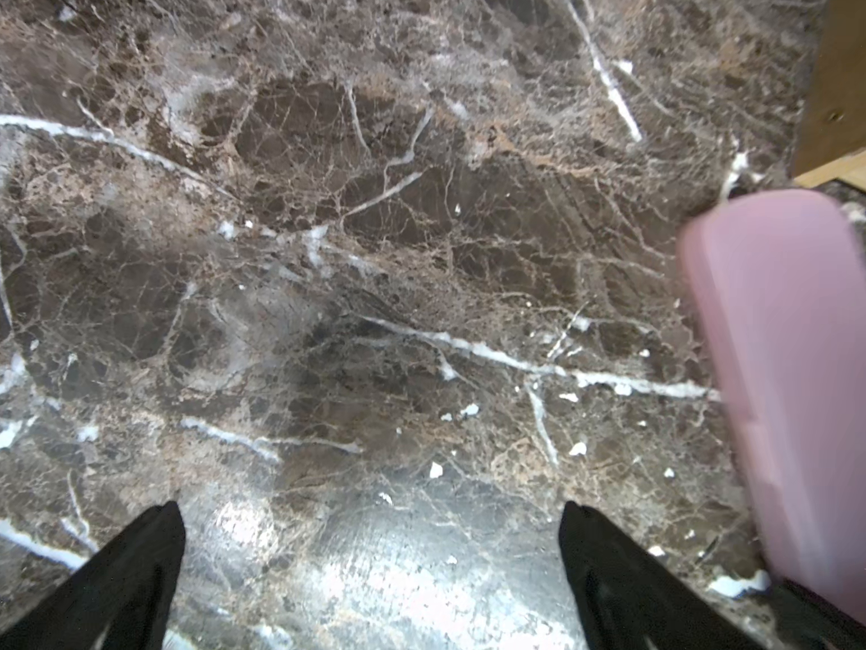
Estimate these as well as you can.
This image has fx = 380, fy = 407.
Operator: Is the outer pink case at (808, 363) located on the left relative to the gripper in this image?
Robot: No
Operator: how far away is the outer pink case at (808, 363) from the camera in this shot
Robot: 0.187 meters
